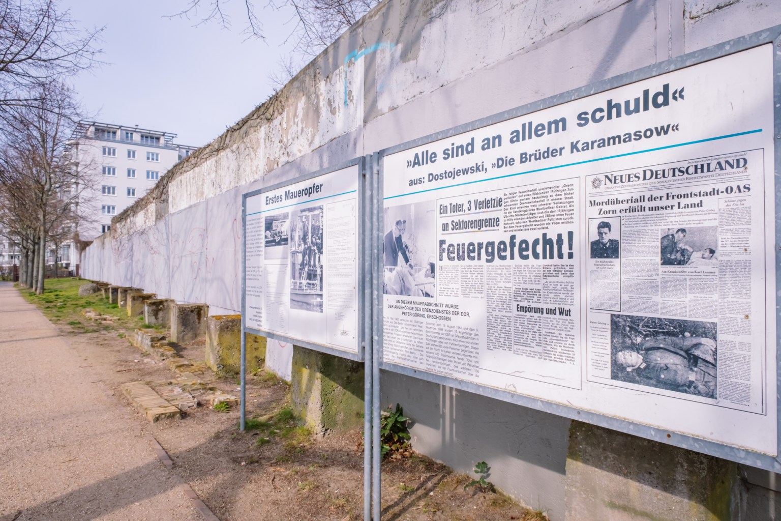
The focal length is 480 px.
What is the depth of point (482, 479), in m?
3.551
